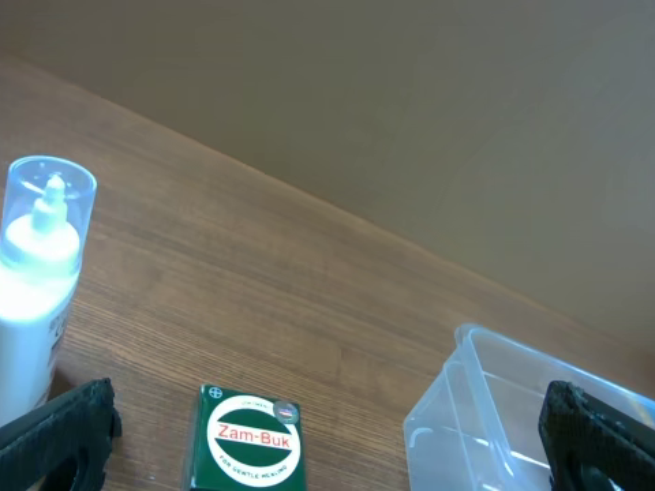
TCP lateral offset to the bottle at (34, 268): Left: 10.6 cm.
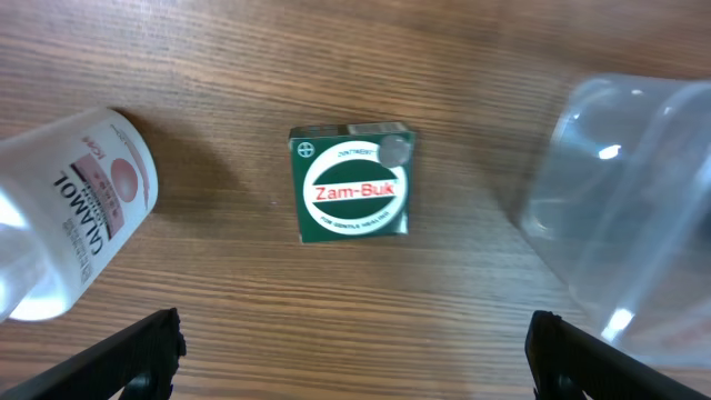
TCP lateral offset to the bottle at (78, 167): Left: 11.0 cm.
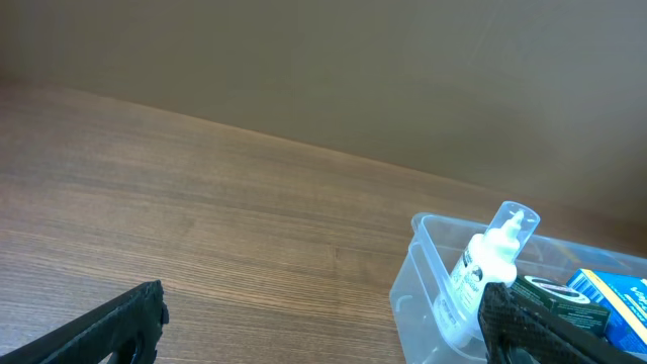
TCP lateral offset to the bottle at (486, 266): Right: 13.4 cm.
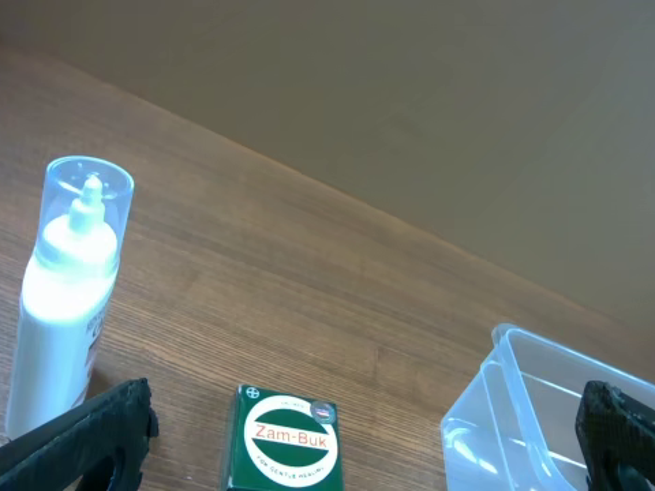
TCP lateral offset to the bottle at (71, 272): Left: 10.7 cm.
